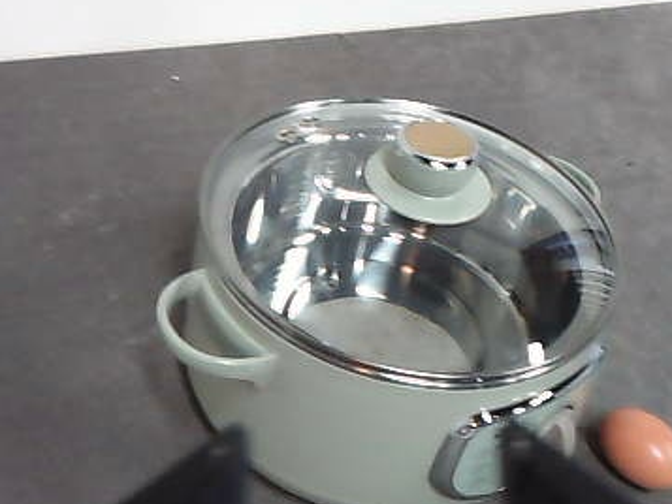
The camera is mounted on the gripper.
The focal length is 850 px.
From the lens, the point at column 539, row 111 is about eight hundred sixty-two millimetres away.
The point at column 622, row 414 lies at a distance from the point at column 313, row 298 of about two hundred thirteen millimetres.
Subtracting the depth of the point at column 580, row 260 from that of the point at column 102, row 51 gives three hundred twenty-two millimetres.
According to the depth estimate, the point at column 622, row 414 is five hundred thirty-three millimetres from the camera.
